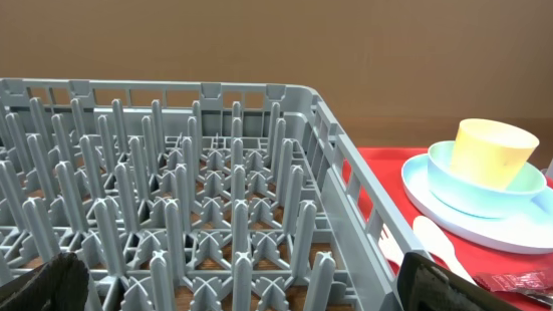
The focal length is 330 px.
tool tip to the pale blue bowl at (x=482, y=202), distance please
(in cm) Reply in plain English.
Answer: Roughly 37.8 centimeters.
